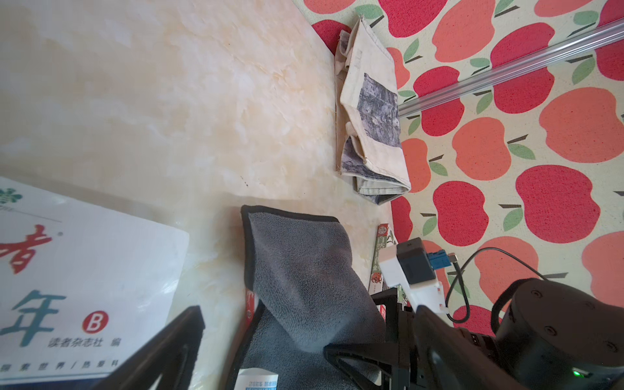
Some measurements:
**Question:** How much left-right adjustment before the fingers are lined up with the white magazine cover seen at x=84, y=257 in mm?
**Answer:** Left by 131mm

